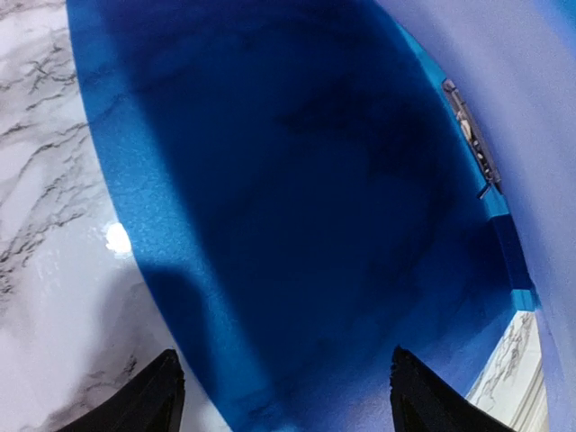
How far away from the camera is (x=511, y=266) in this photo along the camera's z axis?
21.4 centimetres

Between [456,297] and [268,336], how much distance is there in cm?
13.3

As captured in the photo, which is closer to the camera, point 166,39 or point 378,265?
point 166,39

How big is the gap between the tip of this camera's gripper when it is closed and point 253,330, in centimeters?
2.4

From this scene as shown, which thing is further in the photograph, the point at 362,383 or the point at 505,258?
the point at 505,258

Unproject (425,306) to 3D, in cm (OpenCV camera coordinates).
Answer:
(8.0, 5.4, 15.8)

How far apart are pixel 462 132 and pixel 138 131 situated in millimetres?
235

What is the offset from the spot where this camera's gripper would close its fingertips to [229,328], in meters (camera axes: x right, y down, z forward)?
(-0.021, -0.009, 0.015)

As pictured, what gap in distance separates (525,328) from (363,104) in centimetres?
26.8

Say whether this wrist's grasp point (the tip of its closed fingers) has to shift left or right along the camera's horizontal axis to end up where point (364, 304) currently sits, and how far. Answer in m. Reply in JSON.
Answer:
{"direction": "right", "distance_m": 0.037}

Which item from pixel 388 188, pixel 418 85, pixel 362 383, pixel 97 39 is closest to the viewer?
pixel 97 39

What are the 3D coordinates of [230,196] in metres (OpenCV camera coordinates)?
(-0.021, -0.006, 0.119)

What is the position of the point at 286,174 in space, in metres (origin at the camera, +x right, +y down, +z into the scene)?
(0.001, -0.016, 0.133)

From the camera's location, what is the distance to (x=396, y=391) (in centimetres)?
8.6

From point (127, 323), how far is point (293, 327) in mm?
65

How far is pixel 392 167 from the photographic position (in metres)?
0.168

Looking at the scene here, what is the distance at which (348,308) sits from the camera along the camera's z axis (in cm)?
13.3

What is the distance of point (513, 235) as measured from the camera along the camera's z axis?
20.6 centimetres

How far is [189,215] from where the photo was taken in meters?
0.110

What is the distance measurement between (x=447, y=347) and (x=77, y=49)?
0.838ft

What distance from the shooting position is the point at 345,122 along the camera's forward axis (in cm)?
15.7

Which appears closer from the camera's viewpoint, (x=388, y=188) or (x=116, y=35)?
(x=116, y=35)

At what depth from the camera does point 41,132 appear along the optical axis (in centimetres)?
8.8

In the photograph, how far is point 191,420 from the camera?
0.302ft

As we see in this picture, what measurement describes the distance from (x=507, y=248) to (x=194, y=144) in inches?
10.01

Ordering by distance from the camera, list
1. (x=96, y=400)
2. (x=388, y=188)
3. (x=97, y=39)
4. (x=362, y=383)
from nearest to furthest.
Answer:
(x=96, y=400)
(x=97, y=39)
(x=362, y=383)
(x=388, y=188)

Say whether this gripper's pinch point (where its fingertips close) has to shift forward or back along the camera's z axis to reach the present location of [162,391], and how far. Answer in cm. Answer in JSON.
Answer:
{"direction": "back", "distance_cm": 1.7}
